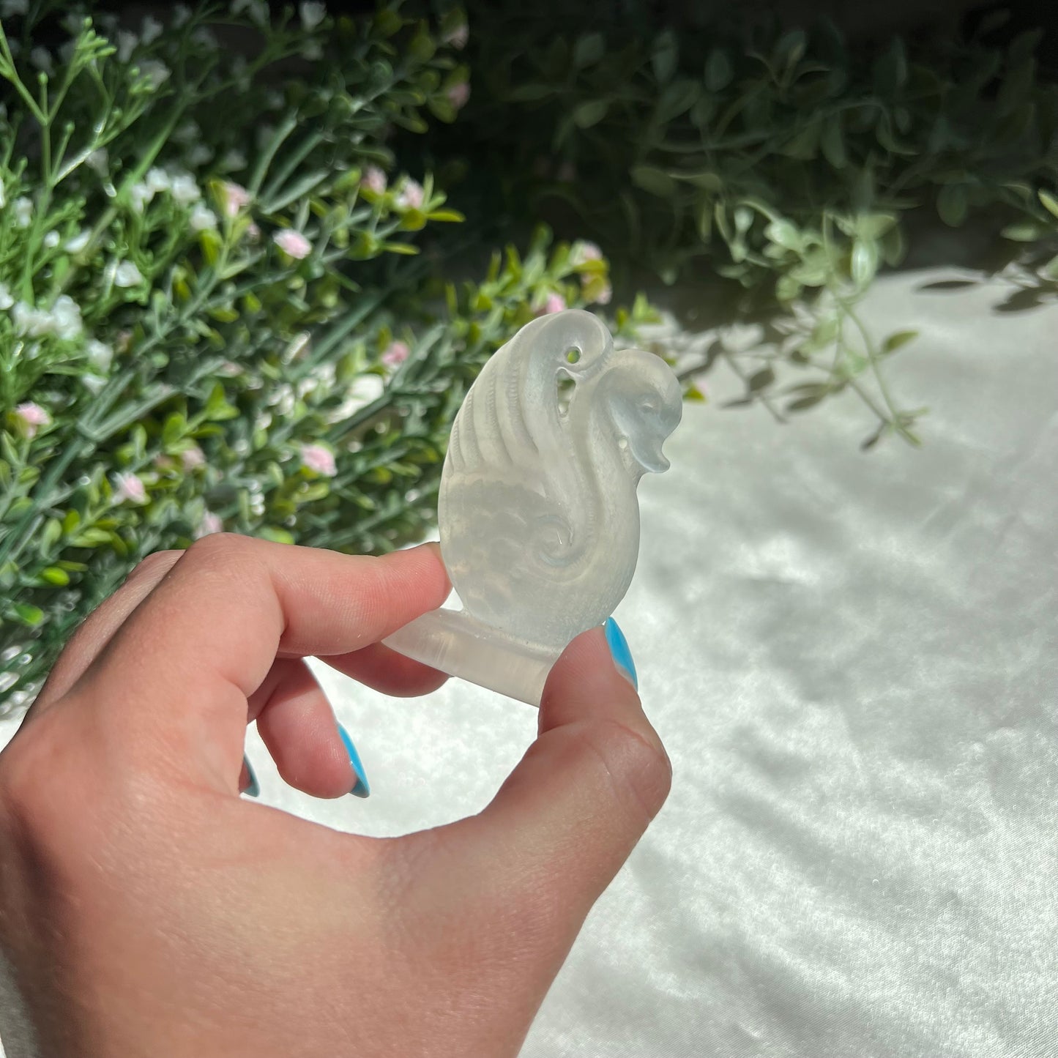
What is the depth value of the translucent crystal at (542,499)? approximately 26.8 cm
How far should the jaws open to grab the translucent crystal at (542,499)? approximately 3.3 cm
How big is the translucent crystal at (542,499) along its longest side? approximately 6.2 cm
